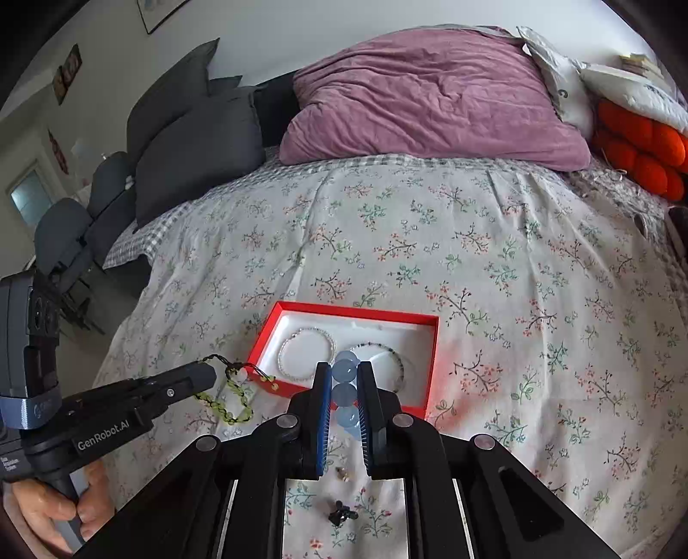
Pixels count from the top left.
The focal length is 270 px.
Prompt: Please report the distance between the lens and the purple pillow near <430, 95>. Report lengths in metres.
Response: approximately 0.460 m

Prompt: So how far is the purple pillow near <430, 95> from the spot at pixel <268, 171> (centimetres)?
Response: approximately 49.1 cm

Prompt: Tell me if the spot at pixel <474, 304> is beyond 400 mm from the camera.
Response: no

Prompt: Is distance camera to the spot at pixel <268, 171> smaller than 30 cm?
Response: no

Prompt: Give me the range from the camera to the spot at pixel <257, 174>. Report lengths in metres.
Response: approximately 0.705 m

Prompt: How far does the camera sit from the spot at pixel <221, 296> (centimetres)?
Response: approximately 40.2 cm

